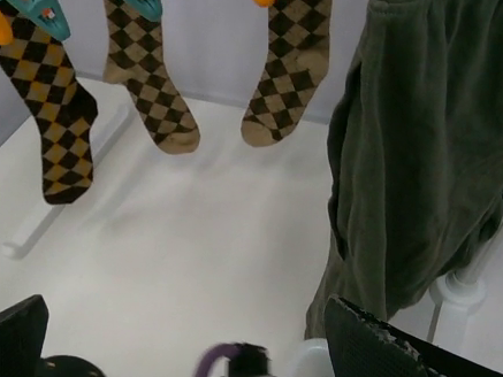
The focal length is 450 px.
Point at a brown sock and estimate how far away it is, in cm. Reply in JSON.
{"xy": [134, 64], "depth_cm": 58.8}
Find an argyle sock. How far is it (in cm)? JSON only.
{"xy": [295, 70], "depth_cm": 56.2}
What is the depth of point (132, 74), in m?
0.600
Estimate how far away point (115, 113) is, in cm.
87.6
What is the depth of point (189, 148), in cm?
72.1
